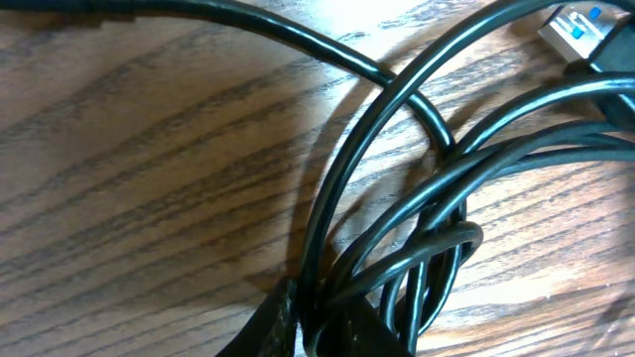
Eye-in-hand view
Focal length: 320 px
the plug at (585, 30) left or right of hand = right
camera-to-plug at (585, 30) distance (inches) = 3.4
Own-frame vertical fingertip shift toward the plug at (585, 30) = up
